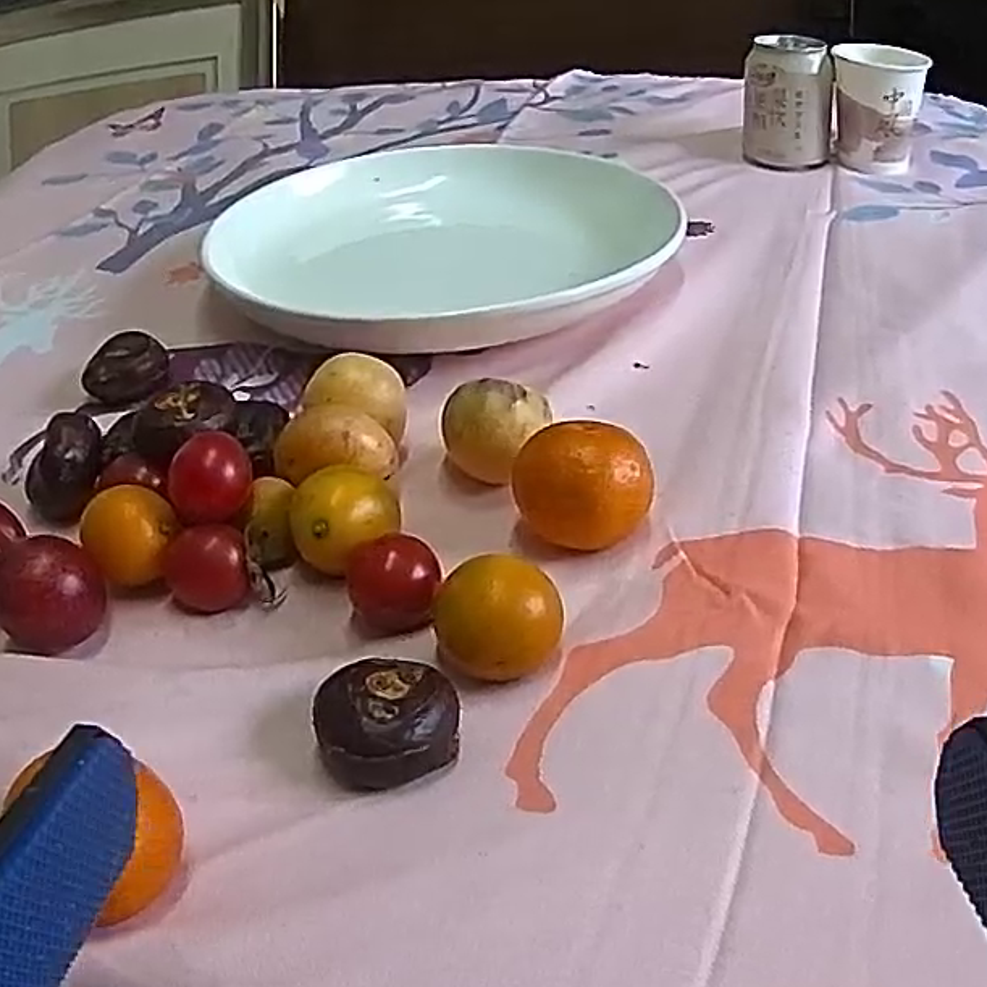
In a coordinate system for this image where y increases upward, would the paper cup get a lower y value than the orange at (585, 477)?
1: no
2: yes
1
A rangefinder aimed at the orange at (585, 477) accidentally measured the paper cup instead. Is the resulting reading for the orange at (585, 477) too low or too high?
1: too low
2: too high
2
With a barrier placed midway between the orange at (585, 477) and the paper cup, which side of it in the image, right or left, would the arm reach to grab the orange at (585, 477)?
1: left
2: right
1
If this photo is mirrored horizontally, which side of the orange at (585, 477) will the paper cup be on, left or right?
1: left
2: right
1
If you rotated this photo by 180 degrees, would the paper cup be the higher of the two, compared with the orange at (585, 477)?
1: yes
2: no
2
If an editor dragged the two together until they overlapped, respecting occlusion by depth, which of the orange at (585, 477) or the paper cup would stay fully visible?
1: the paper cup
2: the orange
2
